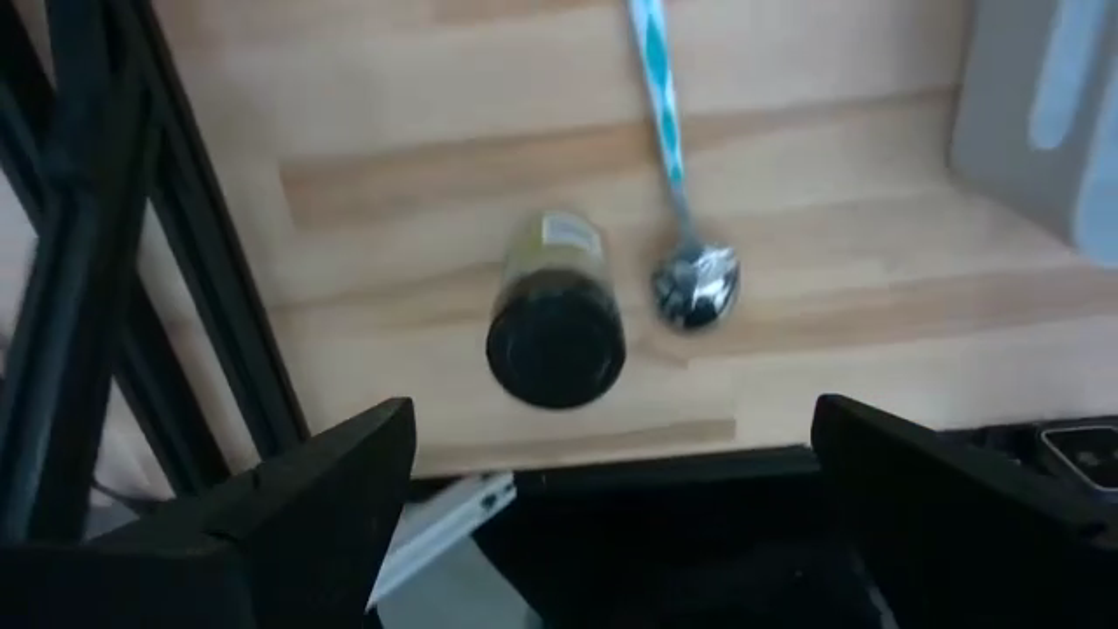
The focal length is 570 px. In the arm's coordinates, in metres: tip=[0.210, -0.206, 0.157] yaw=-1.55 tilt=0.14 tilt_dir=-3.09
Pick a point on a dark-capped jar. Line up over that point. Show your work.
Dark-capped jar: at (558, 329)
Where the gripper would land: (585, 186)
Error right in the picture ≈ -0.012 m
Error up in the picture ≈ -0.017 m
Picture right, in the arm's axes = (cos(yaw), sin(yaw)) = (cos(-1.55), sin(-1.55)) = (0.021, -1.000)
Picture up, in the arm's axes = (-sin(yaw), cos(yaw)) = (1.000, 0.021)
Move = error right × picture right + error up × picture up = -0.012 × (0.021, -1.000) + (-0.017) × (1.000, 0.021) = (-0.017, 0.012) m
Target = tip + move = (0.210, -0.206) + (-0.017, 0.012) = (0.193, -0.194) m
Length of the move = √((-0.017)² + 0.012²) = 0.021 m
Lined up before moving (within 0.02 m)? 0.021 ≥ 0.02, so no
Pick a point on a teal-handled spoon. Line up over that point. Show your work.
Teal-handled spoon: at (694, 285)
Where the gripper would land: (585, 186)
Error right in the picture ≈ 0.053 m
Error up in the picture ≈ -0.046 m
Picture right, in the arm's axes = (cos(yaw), sin(yaw)) = (cos(-1.55), sin(-1.55)) = (0.021, -1.000)
Picture up, in the arm's axes = (-sin(yaw), cos(yaw)) = (1.000, 0.021)
Move = error right × picture right + error up × picture up = 0.053 × (0.021, -1.000) + (-0.046) × (1.000, 0.021) = (-0.045, -0.054) m
Target = tip + move = (0.210, -0.206) + (-0.045, -0.054) = (0.165, -0.260) m
Length of the move = √((-0.045)² + (-0.054)²) = 0.070 m
Lined up before moving (within 0.02 m)? 0.070 ≥ 0.02, so no
